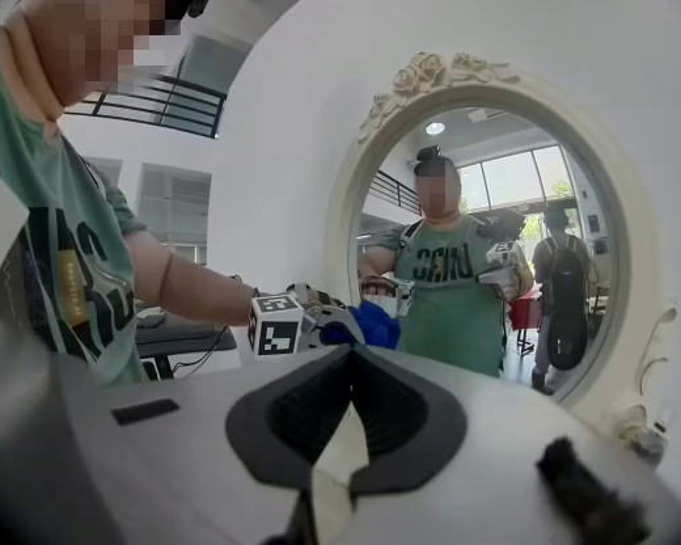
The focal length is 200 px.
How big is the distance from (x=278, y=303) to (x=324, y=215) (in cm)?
25.0

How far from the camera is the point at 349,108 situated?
14.54 inches

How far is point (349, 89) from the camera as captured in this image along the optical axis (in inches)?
14.41

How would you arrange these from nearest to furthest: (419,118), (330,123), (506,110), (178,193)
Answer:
(506,110), (419,118), (330,123), (178,193)

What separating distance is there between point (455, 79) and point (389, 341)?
47.4cm

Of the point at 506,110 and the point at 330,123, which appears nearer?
the point at 506,110

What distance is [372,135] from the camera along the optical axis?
31.8 cm

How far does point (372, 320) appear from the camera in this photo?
1.213ft

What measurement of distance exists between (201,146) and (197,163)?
23.5 cm

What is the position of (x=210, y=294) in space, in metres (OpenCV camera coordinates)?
(-0.224, 0.042, 0.312)

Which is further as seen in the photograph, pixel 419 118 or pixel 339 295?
pixel 339 295

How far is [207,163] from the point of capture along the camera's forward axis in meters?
1.869

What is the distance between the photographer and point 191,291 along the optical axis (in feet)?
1.001

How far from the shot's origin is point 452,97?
0.222m

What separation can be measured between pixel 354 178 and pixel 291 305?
0.270 m

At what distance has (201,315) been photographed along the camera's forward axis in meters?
0.317

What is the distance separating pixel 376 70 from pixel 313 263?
0.485 metres

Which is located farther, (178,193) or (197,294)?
(178,193)

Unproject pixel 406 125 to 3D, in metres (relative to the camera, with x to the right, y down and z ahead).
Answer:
(0.123, -0.273, 0.297)

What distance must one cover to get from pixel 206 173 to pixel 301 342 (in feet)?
8.297

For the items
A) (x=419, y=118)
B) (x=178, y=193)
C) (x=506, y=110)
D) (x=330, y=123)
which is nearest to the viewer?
(x=506, y=110)

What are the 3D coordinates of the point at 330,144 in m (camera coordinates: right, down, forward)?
(-0.027, -0.309, 0.421)

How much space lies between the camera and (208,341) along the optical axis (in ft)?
1.960
